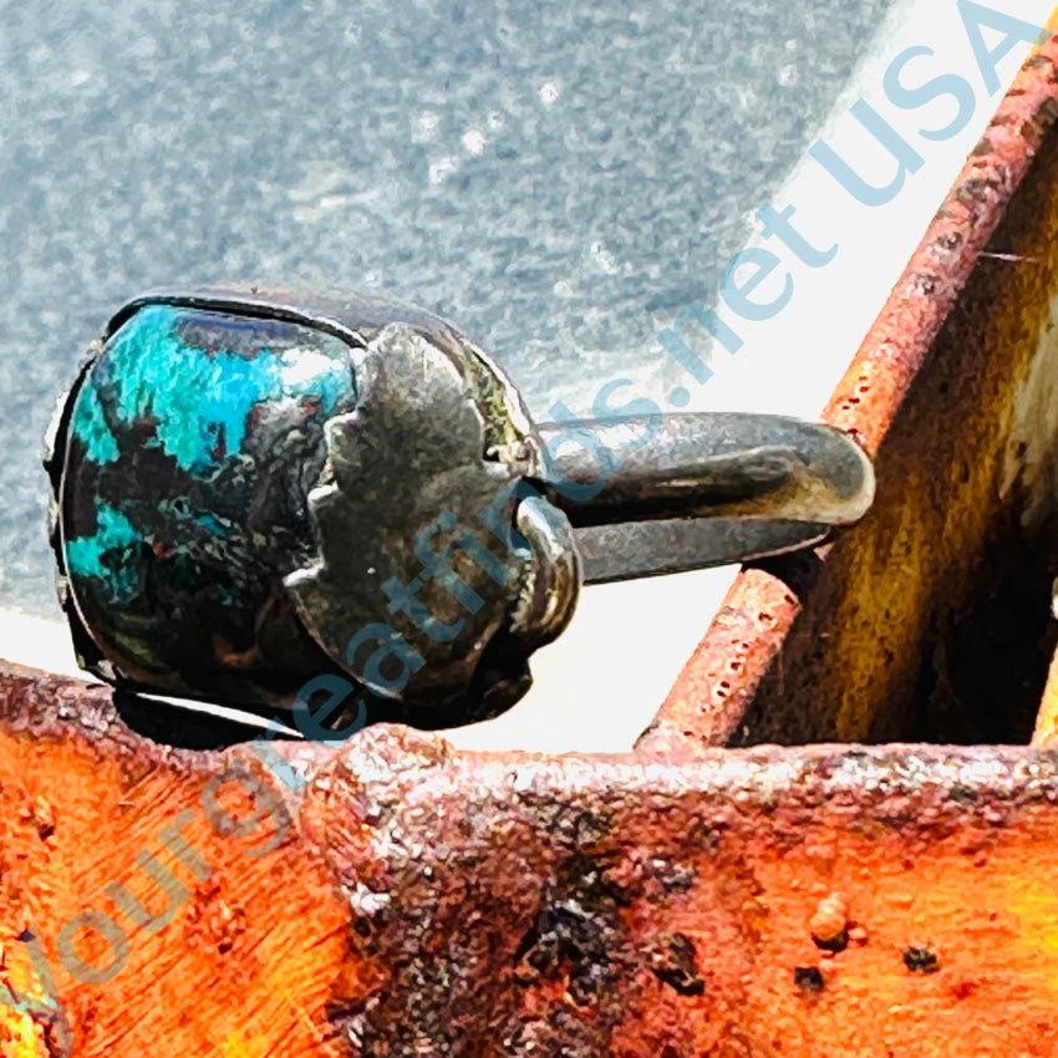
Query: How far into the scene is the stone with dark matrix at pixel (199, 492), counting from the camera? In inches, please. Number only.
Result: 3.4
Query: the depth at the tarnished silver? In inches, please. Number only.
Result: 3.5
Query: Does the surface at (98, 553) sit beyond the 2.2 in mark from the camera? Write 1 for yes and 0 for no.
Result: 1
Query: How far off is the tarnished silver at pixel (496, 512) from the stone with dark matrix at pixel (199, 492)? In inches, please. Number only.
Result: 0.4
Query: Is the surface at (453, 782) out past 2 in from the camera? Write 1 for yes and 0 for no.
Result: 1
